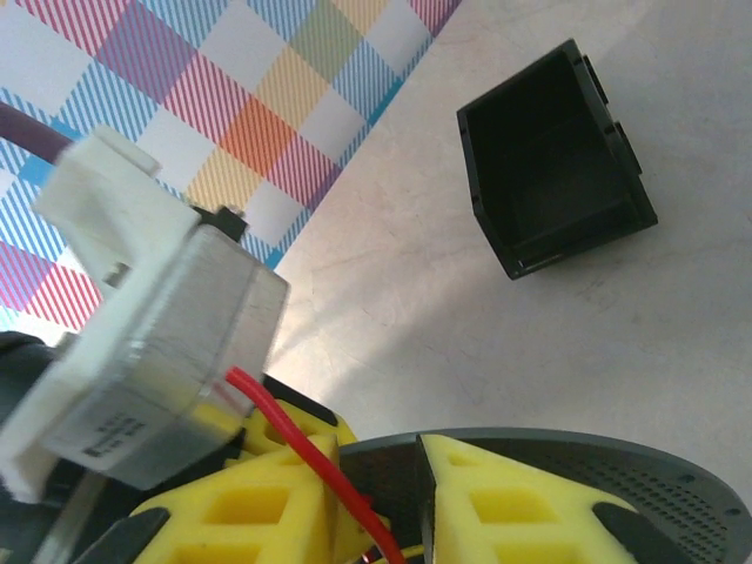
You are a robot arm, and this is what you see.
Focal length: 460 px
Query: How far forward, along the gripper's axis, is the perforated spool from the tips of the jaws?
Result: 3.0 centimeters
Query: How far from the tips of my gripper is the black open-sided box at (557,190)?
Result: 41.0 centimeters
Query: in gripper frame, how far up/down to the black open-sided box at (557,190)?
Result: down: 4.2 centimeters
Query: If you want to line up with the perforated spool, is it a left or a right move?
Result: right
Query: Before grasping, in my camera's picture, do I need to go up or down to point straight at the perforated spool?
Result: down
